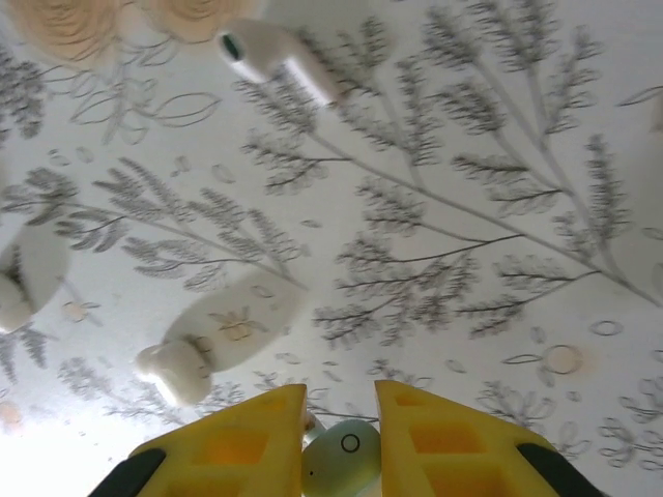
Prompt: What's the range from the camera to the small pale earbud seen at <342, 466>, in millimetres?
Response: 86

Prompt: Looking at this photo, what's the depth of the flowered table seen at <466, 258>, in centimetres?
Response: 10.7

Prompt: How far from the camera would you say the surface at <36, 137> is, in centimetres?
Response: 12.8

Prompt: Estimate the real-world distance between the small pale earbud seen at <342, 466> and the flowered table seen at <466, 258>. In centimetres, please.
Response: 5.9

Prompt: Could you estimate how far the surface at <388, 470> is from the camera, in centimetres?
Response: 6.5

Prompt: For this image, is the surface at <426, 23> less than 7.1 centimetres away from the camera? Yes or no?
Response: no

